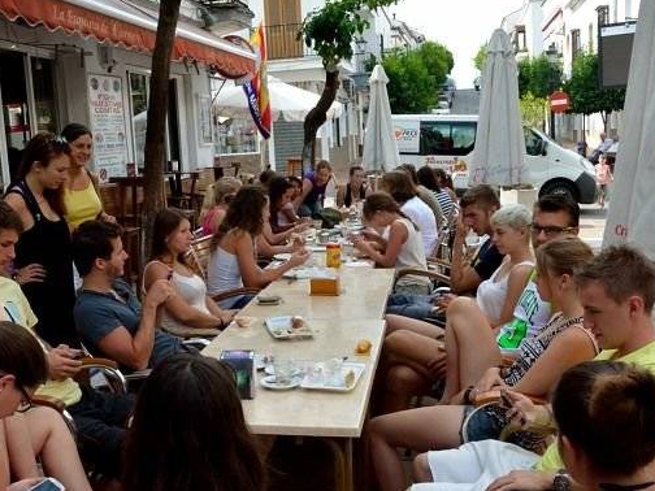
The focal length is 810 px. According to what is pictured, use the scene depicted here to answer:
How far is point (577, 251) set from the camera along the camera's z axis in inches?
125

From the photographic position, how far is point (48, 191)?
4.26 metres

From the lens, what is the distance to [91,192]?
195 inches

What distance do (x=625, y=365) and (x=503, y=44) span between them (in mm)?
7866

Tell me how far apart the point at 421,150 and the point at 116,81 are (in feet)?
32.2

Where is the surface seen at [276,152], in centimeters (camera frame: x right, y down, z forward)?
(-185, -333, 2911)

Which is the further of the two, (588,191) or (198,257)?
(588,191)

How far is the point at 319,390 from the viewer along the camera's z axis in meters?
2.88

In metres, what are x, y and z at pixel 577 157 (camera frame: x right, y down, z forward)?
(5.39, -1.88, 17.80)

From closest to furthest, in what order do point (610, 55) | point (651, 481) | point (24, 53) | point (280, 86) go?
1. point (651, 481)
2. point (24, 53)
3. point (610, 55)
4. point (280, 86)

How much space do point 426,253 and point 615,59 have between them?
600cm

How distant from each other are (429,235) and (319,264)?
1464mm

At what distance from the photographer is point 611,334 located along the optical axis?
8.18 ft

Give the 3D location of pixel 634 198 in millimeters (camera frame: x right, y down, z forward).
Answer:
(1321, -202, 3551)

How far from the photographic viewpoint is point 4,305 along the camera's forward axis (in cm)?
316

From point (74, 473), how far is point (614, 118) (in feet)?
114

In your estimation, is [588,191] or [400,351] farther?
[588,191]

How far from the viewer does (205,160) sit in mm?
14267

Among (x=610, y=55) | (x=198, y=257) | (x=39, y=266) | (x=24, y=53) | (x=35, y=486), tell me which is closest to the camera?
(x=35, y=486)

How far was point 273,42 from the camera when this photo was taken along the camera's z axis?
94.3 ft

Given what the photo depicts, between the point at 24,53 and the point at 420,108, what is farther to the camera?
the point at 420,108

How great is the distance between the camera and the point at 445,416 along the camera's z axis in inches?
130

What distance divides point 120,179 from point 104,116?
107 centimetres
